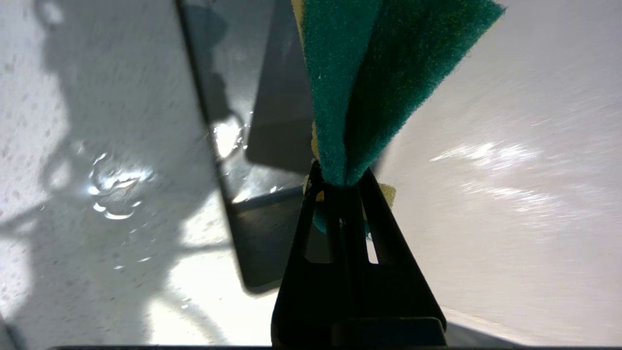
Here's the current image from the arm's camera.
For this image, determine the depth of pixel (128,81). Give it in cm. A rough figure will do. The depth is 21 centimeters.
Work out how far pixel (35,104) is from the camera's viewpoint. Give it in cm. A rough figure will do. It's 20 centimeters away.
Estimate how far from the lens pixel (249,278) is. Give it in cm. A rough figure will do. About 28 centimeters.
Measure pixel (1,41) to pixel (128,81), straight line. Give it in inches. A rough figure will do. ~3 inches
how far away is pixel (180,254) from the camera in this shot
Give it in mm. 249 millimeters or so.
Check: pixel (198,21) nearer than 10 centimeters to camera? no
